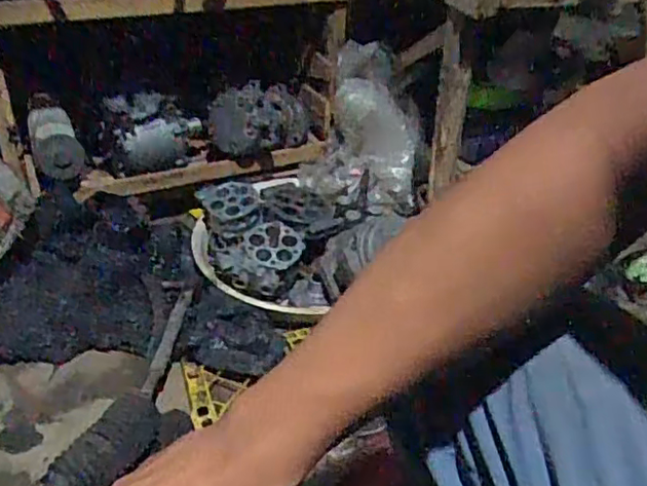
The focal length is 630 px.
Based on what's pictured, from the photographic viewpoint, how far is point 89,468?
0.690m

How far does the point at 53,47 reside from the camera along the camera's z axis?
0.906m

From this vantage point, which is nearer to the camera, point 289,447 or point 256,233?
point 289,447

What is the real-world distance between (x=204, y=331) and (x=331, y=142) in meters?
0.456

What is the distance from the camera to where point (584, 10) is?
2.975ft

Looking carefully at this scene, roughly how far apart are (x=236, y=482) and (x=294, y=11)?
2.787 feet

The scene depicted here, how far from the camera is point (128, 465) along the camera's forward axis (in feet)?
2.323

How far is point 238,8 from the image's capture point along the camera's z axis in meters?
0.960

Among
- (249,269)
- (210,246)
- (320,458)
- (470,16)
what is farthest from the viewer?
(210,246)

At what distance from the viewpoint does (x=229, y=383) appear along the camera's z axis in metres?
0.882

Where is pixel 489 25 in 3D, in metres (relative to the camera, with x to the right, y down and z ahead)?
(0.224, -0.295, 0.845)

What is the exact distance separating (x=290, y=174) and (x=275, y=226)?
0.775ft

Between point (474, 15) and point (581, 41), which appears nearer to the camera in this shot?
point (474, 15)

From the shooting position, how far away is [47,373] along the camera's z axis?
0.878 m

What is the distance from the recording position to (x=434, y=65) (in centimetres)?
106.4

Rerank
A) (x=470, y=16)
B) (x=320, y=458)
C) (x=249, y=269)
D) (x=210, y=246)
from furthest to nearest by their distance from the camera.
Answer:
(x=210, y=246), (x=249, y=269), (x=470, y=16), (x=320, y=458)

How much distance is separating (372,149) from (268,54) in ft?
0.845

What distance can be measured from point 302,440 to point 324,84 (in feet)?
2.944

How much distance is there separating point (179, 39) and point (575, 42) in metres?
0.594

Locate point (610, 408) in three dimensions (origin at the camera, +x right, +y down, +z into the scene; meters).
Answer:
(0.156, 0.090, 0.346)

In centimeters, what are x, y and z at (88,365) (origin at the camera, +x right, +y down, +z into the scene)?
(-33.3, 17.3, 88.5)

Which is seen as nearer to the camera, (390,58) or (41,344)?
(41,344)

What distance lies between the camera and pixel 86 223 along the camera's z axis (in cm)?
98.5
